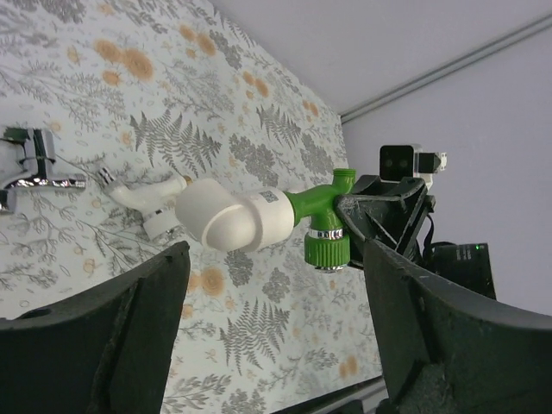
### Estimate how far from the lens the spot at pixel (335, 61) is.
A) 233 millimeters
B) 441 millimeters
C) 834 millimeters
C)

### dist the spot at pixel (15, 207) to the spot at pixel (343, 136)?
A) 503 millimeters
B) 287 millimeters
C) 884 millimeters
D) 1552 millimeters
C)

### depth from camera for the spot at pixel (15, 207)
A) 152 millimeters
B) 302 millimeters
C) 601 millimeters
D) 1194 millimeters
B)

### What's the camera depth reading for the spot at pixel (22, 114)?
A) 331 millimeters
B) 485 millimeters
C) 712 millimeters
A)

